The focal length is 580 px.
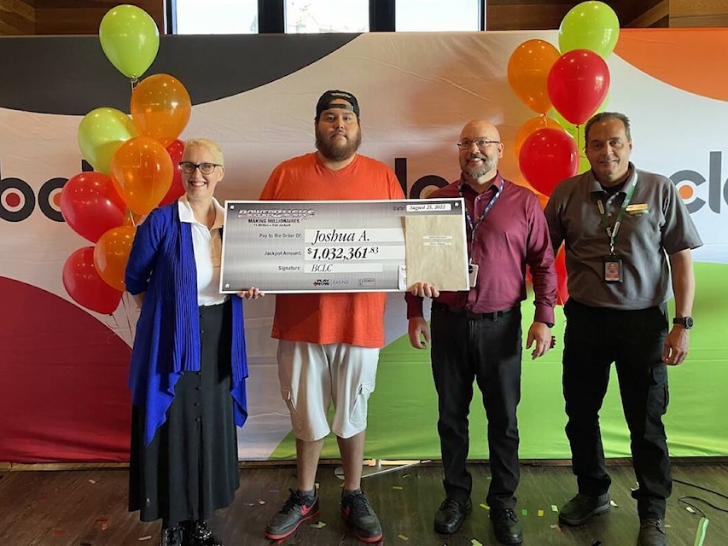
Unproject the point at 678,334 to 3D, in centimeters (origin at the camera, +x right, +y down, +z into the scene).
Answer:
(116, 23, 214)

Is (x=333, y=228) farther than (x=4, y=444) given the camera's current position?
No

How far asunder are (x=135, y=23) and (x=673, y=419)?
10.2 ft

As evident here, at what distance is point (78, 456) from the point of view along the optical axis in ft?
9.70

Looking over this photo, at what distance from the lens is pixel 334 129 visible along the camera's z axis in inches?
85.8

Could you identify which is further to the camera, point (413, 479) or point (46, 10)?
point (46, 10)

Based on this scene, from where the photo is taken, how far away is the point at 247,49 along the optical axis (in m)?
2.78

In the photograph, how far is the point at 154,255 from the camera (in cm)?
198

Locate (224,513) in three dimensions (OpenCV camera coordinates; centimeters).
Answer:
(-61, 104, 252)

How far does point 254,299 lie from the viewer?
2898mm

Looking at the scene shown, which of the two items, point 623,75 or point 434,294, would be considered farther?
point 623,75

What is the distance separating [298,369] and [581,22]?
1.89 meters

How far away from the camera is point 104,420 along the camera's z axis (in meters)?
2.95

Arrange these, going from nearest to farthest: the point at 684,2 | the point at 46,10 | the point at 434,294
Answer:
the point at 434,294 → the point at 684,2 → the point at 46,10

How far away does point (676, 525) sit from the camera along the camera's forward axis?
2.40 m

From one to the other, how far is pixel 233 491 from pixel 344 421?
0.49m

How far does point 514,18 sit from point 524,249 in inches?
94.5

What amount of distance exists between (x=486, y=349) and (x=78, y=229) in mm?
1764

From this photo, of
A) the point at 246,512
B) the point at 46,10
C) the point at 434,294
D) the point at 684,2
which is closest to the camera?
the point at 434,294

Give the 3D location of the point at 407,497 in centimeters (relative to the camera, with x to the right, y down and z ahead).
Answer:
(20, 102, 263)

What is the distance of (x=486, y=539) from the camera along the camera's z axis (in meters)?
2.28

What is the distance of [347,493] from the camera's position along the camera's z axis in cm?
239

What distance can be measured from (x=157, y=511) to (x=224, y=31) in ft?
10.6
